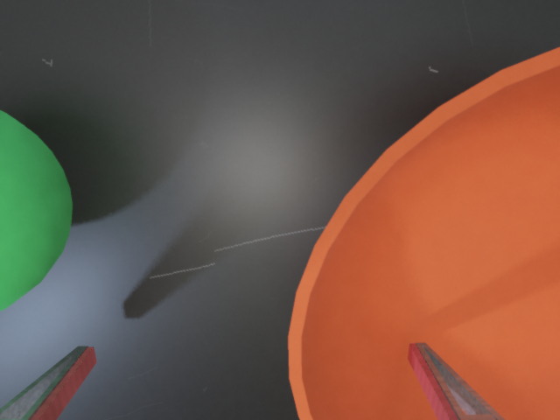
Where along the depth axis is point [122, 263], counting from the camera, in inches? Around 4.7in.
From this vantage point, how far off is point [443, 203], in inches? Around 4.2in.
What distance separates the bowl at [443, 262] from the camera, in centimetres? Around 11.2cm.
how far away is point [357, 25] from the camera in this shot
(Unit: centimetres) Around 9.5cm.
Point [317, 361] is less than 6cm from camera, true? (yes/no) No.
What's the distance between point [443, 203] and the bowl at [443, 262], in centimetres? Around 2.0cm.
